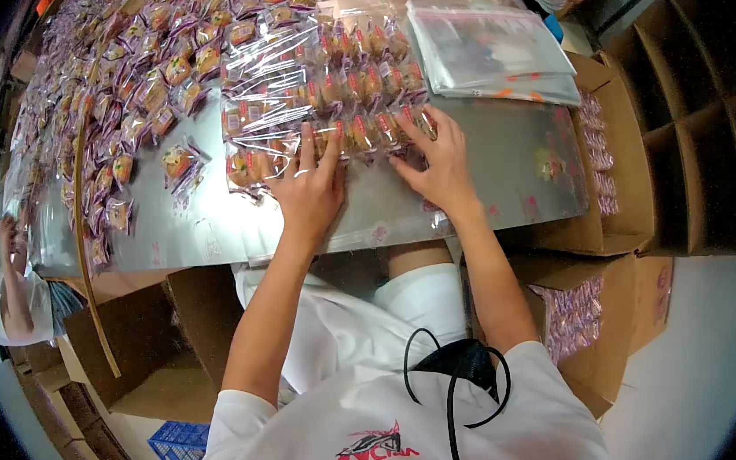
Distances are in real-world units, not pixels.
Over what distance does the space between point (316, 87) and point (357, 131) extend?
0.326ft

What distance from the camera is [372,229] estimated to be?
1.449 feet

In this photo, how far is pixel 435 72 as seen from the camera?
0.43 meters

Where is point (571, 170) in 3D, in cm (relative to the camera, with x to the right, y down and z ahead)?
(44.5, -12.8, 45.8)

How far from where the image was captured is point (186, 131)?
422 millimetres

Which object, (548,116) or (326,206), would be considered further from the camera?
(548,116)

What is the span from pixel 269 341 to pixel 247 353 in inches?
1.38

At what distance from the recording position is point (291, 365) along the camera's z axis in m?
0.48

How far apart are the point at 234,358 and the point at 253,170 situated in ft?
0.88

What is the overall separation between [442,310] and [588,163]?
0.48 metres

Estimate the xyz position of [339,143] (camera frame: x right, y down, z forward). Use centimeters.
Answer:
(-4.1, -12.2, 37.0)

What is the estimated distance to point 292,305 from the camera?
348 mm

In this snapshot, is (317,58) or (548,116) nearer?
(317,58)

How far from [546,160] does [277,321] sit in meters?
0.57

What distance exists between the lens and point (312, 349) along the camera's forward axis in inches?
18.85

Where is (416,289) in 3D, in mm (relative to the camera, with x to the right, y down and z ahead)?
(93, 115, 514)

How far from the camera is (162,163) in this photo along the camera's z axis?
38.4cm

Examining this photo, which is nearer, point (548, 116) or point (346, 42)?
point (346, 42)

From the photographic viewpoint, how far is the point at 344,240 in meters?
0.44

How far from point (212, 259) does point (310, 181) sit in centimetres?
25.2

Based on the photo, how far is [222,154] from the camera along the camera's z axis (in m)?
0.42
